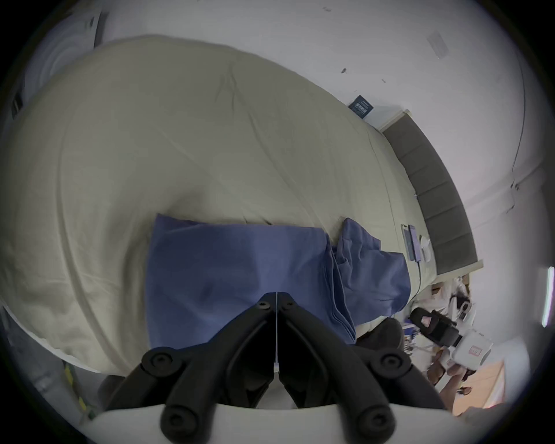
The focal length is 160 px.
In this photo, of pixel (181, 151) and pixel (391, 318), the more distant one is pixel (391, 318).
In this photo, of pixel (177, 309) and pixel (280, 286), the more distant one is pixel (280, 286).
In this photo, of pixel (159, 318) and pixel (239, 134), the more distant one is pixel (239, 134).
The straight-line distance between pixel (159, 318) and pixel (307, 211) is 23.7 cm.
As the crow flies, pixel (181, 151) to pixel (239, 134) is 10.1 cm.
